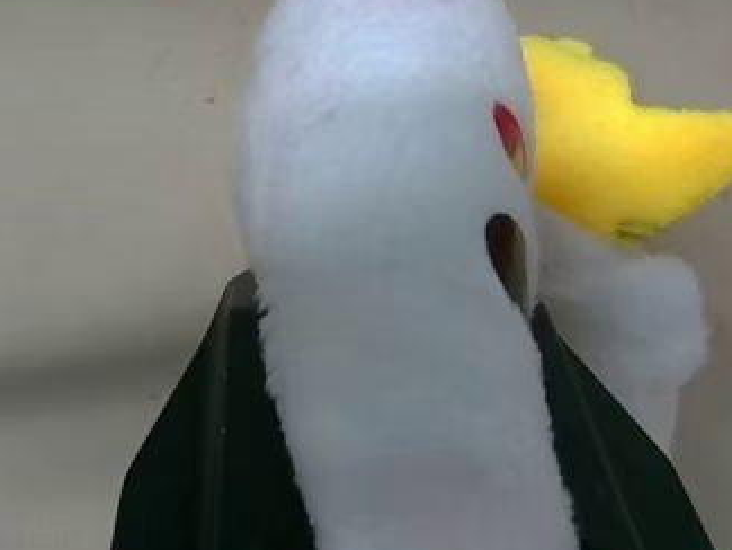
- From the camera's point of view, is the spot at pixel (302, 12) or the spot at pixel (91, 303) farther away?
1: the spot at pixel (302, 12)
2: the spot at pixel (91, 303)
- 2
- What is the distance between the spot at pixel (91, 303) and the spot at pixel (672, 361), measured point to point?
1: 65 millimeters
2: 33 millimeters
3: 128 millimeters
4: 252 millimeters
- 1
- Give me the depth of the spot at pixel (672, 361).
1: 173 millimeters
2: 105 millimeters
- 2
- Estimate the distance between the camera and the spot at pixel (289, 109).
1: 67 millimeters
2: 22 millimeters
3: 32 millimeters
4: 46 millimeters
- 1
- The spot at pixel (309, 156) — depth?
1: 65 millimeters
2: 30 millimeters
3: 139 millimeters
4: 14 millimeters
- 1
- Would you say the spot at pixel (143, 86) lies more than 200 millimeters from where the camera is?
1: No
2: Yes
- 1
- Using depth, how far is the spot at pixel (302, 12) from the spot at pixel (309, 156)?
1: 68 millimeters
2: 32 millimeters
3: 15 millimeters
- 3
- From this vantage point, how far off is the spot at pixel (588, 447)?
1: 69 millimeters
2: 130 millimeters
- 1
